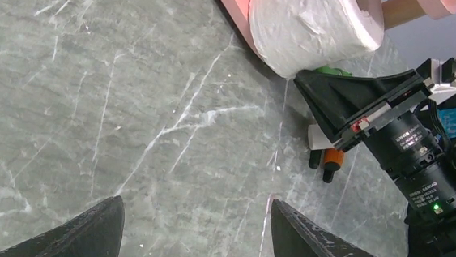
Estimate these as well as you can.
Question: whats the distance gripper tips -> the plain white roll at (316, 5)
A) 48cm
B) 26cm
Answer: B

